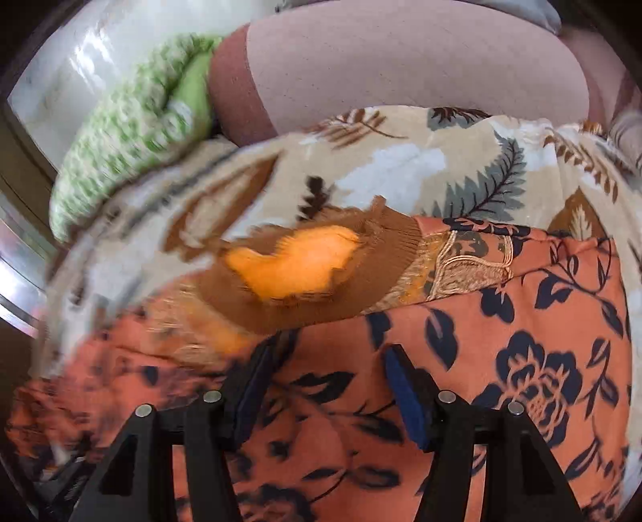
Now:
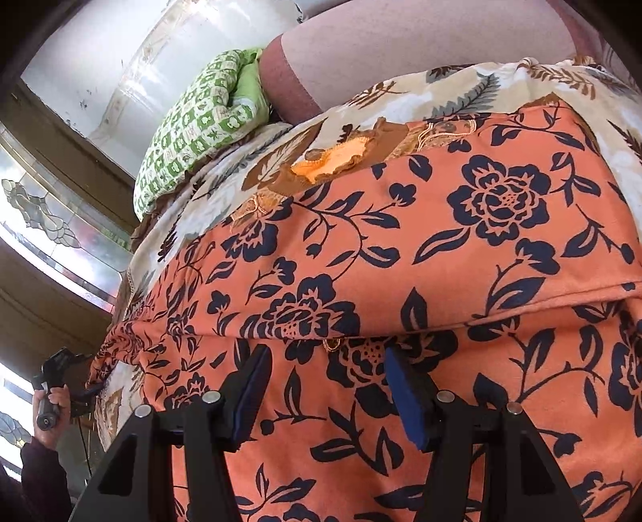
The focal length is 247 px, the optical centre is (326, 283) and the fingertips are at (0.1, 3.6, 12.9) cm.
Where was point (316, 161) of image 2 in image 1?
[268, 255]
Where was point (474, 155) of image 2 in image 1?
[517, 330]
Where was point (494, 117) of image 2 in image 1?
[533, 237]
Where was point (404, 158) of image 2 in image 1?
[418, 312]
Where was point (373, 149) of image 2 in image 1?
[364, 262]
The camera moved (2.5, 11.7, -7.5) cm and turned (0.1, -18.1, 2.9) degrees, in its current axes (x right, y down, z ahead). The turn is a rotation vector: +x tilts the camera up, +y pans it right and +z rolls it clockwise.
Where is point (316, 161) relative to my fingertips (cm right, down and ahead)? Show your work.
Match in image 1: (268, 255)
Lens distortion: too large to triangulate
Depth by eye ≈ 25.2 cm
Right of the camera ≈ -1.1 cm
Down from the camera ≈ -13.6 cm
Offset = (right, down, depth) - fingertips = (-1.1, -13.6, 25.2) - (0.1, 3.6, 12.9) = (-1.2, -17.2, 12.3) cm
Between the fingers? no
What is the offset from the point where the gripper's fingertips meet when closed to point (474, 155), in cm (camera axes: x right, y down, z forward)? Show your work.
Match in image 1: (517, 330)
Lens distortion: too large to triangulate
Depth by eye ≈ 14.3 cm
Right of the camera ≈ 11.2 cm
Down from the camera ≈ -9.7 cm
Offset = (right, down, depth) - fingertips = (11.2, -9.7, 14.3) - (0.1, 3.6, 12.9) = (11.1, -13.3, 1.4) cm
Between the fingers? no
